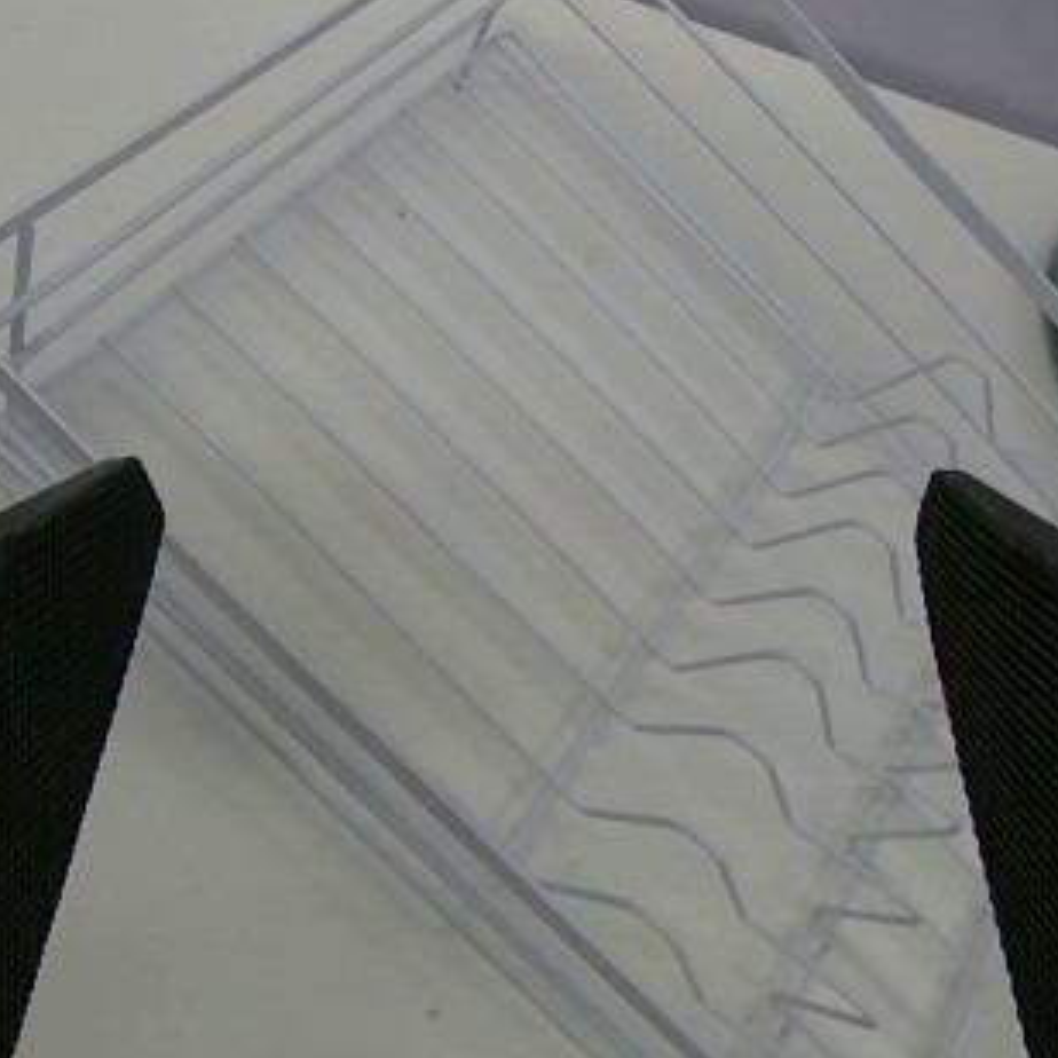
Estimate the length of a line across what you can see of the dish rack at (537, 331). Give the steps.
Actual size ≈ 30.4 cm
Opposite edges: (366, 829), (985, 209)
Apparent size = sqrt((985 - 366)^2 + (829 - 209)^2) = 876 px
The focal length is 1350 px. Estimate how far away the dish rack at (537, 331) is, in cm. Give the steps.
Distance from the camera = focal length * actual size / apparent size = 1350 * 30.4 / 876 = 46.8 cm
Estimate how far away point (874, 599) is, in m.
0.54
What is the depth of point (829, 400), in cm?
57.1
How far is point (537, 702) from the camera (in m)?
0.44
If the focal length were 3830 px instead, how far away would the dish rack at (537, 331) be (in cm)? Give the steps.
Distance from the camera = focal length * actual size / apparent size = 3830 * 30.4 / 876 = 132.9 cm
